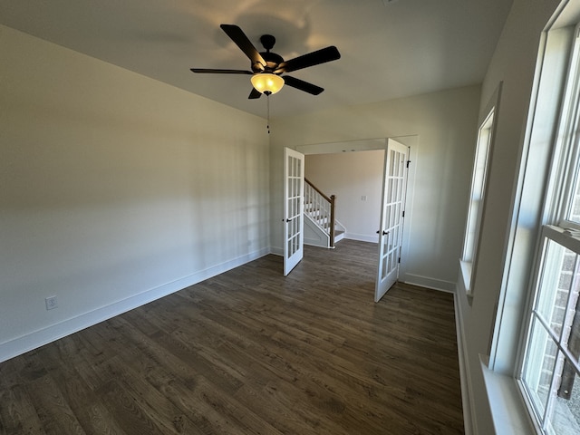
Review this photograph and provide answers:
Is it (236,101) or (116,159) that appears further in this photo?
(236,101)

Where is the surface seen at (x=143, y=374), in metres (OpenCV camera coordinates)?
(-1.17, 1.26, 1.79)

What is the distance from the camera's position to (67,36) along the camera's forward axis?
1931mm

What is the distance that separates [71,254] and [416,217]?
418 cm

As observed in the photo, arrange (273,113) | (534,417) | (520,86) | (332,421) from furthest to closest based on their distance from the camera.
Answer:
1. (273,113)
2. (332,421)
3. (520,86)
4. (534,417)

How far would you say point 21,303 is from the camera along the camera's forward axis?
6.53 ft

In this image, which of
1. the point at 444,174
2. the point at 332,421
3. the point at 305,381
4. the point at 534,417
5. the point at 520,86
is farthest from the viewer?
the point at 444,174

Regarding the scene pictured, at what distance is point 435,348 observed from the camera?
208 cm

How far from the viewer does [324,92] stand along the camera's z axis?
10.2ft

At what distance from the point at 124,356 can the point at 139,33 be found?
279 cm

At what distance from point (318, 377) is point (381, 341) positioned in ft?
2.59

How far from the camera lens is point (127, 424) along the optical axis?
1.43 m

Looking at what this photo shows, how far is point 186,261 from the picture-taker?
3283mm

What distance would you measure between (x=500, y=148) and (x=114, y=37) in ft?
10.1

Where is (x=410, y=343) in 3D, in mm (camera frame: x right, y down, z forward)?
(1156, 1208, 2143)

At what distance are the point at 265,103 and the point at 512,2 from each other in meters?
2.84

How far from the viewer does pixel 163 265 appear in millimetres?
3014

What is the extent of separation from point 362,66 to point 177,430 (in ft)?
11.1

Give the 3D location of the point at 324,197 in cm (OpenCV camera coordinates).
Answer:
(84, -49, 542)

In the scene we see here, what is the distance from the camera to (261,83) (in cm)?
186

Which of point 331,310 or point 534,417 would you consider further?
point 331,310

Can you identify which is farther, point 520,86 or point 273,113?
point 273,113

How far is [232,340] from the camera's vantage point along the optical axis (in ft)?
7.18
